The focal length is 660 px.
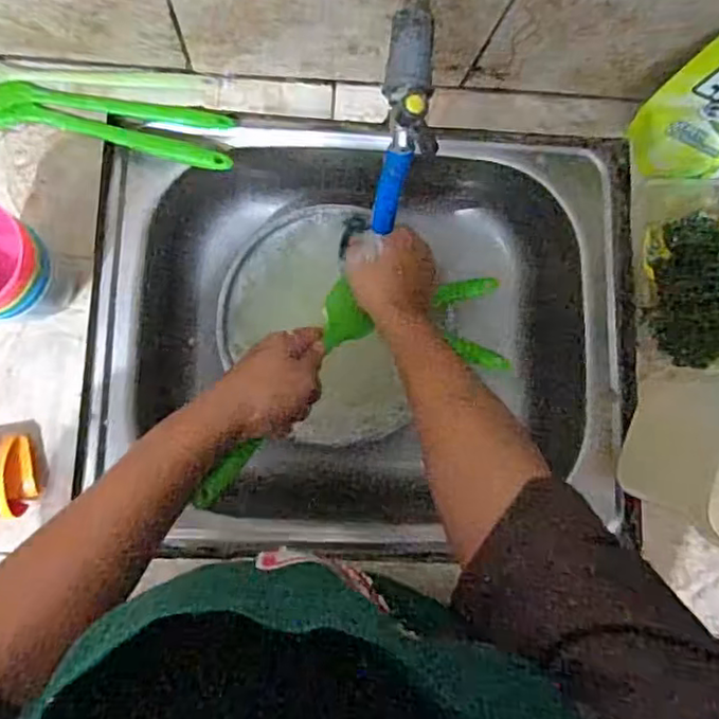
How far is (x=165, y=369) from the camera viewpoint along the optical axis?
0.693m

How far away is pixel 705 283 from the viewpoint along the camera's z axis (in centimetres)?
55.4

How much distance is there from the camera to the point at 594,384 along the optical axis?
642 millimetres

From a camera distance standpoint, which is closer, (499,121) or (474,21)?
(474,21)

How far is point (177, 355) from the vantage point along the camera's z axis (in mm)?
700

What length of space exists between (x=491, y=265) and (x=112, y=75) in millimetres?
438

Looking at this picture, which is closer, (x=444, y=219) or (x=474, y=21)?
(x=474, y=21)

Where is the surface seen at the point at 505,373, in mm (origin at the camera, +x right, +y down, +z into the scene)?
(152, 10, 701)

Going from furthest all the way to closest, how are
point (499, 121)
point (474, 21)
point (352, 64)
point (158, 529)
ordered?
point (499, 121)
point (352, 64)
point (474, 21)
point (158, 529)

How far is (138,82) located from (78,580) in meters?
0.423

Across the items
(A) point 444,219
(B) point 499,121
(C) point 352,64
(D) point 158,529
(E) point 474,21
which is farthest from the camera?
(A) point 444,219

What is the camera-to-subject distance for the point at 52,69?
1.806ft

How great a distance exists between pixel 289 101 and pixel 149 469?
364mm

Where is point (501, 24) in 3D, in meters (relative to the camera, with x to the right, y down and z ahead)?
(0.110, -0.262, 0.486)

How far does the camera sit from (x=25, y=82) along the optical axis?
54.9cm

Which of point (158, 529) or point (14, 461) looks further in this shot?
point (14, 461)

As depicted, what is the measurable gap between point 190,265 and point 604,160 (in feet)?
1.437

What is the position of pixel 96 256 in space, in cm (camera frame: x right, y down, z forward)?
(-23.7, -9.5, 57.4)

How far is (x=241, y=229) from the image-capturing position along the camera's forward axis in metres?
0.706

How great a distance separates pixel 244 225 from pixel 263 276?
0.075 meters

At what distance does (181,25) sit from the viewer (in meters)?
0.488

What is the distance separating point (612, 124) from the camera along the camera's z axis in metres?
0.615

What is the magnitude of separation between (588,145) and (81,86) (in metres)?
0.482
